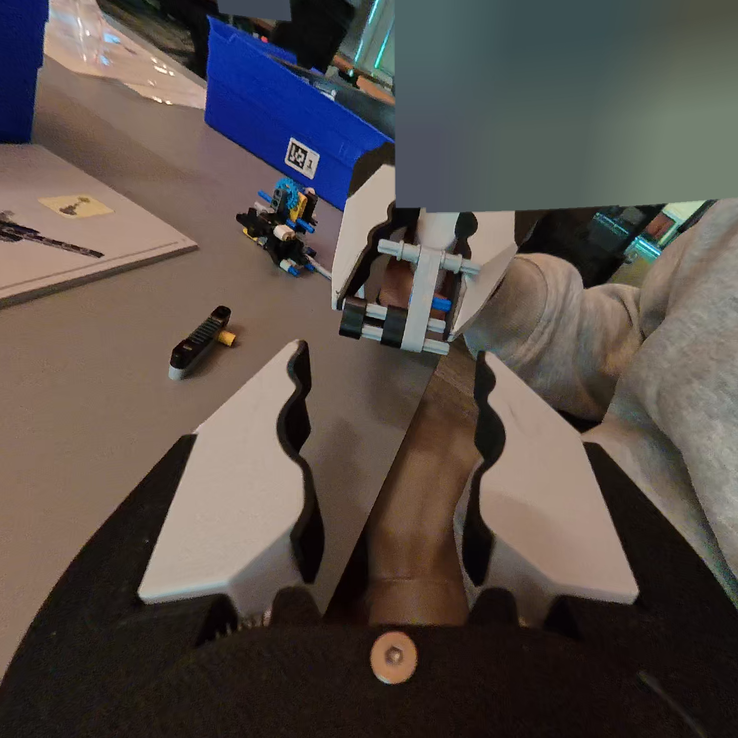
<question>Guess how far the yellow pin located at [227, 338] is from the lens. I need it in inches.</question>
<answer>Around 9.3 inches.</answer>
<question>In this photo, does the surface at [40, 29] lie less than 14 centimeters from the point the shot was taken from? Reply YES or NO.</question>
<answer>NO.</answer>
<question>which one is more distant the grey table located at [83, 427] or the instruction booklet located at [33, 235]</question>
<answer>The instruction booklet is further.</answer>
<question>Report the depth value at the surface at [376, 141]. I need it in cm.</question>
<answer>I'd estimate 46.5 centimeters.</answer>
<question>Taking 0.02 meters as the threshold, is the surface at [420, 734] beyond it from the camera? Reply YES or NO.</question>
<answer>YES.</answer>
